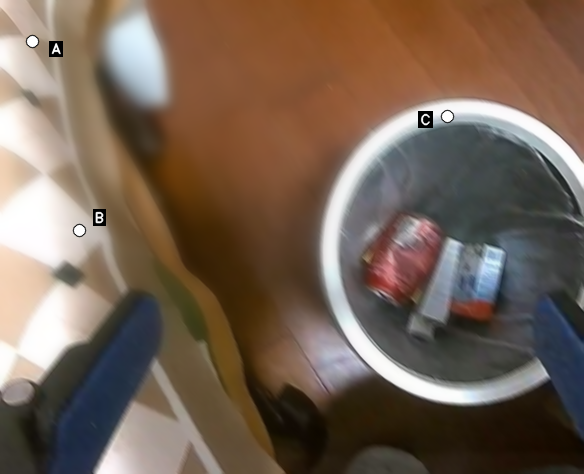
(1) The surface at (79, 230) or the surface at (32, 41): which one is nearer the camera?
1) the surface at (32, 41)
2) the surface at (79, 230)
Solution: 2)
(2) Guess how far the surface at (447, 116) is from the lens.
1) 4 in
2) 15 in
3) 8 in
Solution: 2)
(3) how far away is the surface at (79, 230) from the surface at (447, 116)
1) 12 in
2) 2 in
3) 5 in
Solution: 1)
